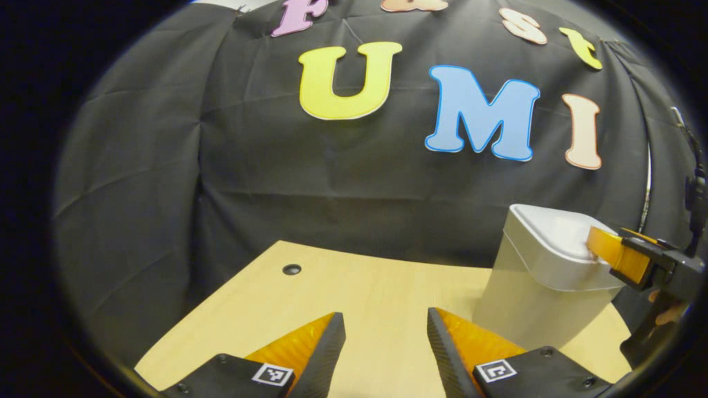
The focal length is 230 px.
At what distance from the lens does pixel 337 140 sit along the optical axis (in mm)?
680

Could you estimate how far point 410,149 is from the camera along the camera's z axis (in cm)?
63.8

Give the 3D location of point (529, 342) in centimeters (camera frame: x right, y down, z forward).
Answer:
(24.5, 23.1, 17.3)

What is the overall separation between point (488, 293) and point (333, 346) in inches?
14.68

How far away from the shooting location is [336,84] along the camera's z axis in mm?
644

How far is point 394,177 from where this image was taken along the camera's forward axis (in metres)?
0.67

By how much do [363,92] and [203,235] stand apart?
3.108 ft

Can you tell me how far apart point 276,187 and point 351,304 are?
526 mm

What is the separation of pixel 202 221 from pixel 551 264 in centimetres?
114.6

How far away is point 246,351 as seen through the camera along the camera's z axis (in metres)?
0.29

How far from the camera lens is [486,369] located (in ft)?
0.16

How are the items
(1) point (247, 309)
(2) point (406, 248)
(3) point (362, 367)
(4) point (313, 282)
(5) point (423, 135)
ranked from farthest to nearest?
(2) point (406, 248)
(5) point (423, 135)
(4) point (313, 282)
(1) point (247, 309)
(3) point (362, 367)

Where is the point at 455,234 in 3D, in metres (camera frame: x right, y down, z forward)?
(0.333, 0.132, 0.663)

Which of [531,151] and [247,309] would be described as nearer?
[247,309]

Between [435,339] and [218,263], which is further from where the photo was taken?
[218,263]

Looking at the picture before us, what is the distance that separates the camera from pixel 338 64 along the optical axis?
2.049ft

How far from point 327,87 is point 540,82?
0.75 meters

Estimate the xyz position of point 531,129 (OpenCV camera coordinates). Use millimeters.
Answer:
(563, -277, 517)

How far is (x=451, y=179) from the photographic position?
24.65 inches

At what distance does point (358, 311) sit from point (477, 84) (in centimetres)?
80.4

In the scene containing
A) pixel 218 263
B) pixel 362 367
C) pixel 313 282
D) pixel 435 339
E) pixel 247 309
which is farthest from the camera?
pixel 218 263

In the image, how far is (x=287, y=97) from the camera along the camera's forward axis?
0.67 meters

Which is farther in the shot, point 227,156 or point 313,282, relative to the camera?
point 227,156
